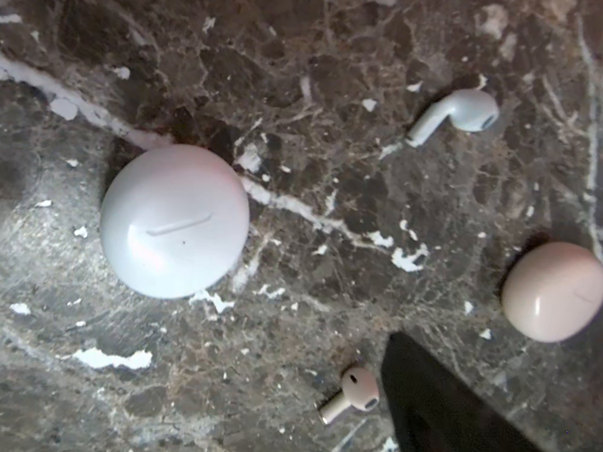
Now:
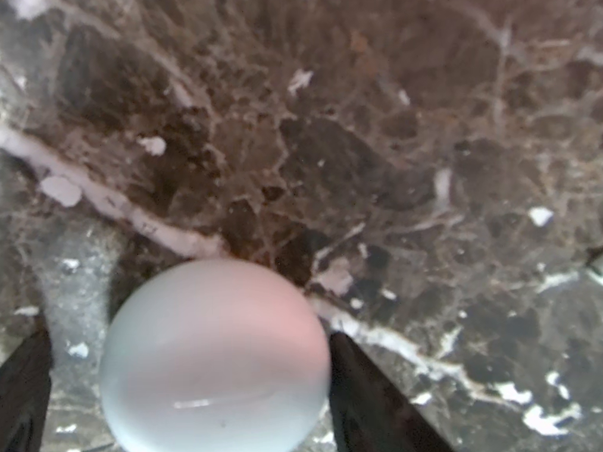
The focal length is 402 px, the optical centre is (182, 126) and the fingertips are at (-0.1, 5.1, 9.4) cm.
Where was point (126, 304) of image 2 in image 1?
[111, 186]
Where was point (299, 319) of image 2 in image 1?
[224, 172]
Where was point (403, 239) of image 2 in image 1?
[288, 128]
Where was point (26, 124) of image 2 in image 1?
[39, 63]
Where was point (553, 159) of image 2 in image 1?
[368, 65]
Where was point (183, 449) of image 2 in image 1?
[160, 263]
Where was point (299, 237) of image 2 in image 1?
[222, 131]
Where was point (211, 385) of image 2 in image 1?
[173, 214]
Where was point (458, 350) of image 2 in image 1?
[337, 207]
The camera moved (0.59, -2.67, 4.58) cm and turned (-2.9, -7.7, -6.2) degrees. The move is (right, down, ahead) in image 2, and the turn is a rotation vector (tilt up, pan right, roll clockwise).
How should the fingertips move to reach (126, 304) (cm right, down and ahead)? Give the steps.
Same point in image 1: (111, 186)
Lens distortion: small
With the camera's turn undone = (111, 186) rotated by (2.9, 7.7, 6.2) degrees = (161, 160)
Shift in y = 160 - 304 = -144 px
Pixels from centre = 160 - 126 = 34 px
Depth = (focal length * move down - pixels from centre * move ahead) / shift = (402 * (-2.67) - 34 * 4.58) / (-144) = (-1073.34 - 155.72) / (-144) = -1229.06 / (-144) = 8.5 cm
Right of the camera: about -1.2 cm
Down from the camera: about 3.6 cm
From the fingertips = (right, down, depth) - fingertips = (-1.2, 3.6, 8.5) - (-0.1, 5.1, 9.4) = (-1.1, -1.5, -0.9) cm
If I closed now, would that point be between the fingertips? maybe
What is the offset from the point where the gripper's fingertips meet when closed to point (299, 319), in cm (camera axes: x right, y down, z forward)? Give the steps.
Same point in image 1: (224, 172)
Lens distortion: small
With the camera's turn undone = (224, 172) rotated by (2.9, 7.7, 6.2) degrees = (275, 160)
Shift in y = 160 - 319 = -159 px
Pixels from centre = 160 - 126 = 34 px
Depth = (focal length * move down - pixels from centre * move ahead) / shift = (402 * (-2.67) - 34 * 4.58) / (-159) = (-1073.34 - 155.72) / (-159) = -1229.06 / (-159) = 7.7 cm
Right of the camera: about 2.3 cm
Down from the camera: about 3.5 cm
From the fingertips = (right, down, depth) - fingertips = (2.3, 3.5, 7.7) - (-0.1, 5.1, 9.4) = (2.4, -1.6, -1.7) cm
If I closed now, would that point be between the fingertips? no
